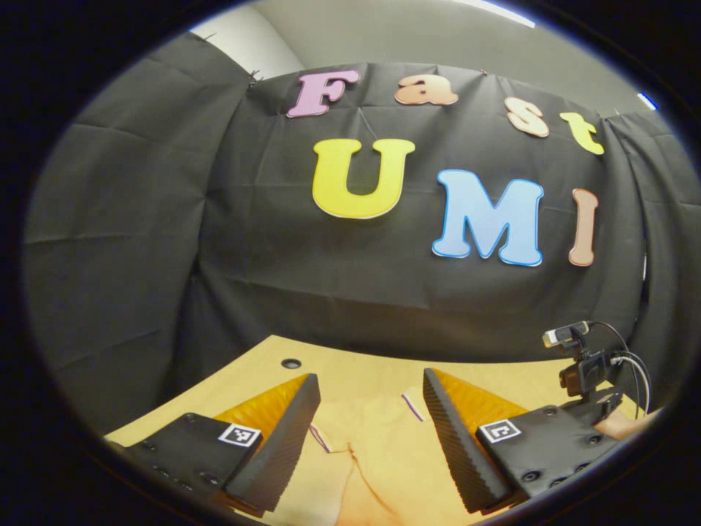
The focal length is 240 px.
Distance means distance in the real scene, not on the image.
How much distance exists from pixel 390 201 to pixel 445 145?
320 mm

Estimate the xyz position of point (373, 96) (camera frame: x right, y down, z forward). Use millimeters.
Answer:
(77, -811, 750)

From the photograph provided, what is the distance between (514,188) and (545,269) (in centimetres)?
32.9

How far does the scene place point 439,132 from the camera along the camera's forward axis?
68.9 cm

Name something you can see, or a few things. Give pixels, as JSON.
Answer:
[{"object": "stand", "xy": [577, 358]}]

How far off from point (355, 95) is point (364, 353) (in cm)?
118.6

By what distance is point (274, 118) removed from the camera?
86.8cm

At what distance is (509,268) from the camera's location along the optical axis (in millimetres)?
615

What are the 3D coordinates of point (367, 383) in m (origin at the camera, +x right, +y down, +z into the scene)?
(0.040, 0.368, 0.548)

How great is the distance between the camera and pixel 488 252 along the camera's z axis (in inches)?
25.34

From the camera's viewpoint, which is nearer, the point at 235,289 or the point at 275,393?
the point at 275,393

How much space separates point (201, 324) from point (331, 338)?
682 mm

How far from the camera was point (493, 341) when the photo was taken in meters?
0.63

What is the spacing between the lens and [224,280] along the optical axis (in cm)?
90.6

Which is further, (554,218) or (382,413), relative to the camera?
(554,218)

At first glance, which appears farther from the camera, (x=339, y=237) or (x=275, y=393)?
(x=339, y=237)

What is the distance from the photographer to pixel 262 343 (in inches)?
28.83

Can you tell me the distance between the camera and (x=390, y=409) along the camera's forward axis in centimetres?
43.2
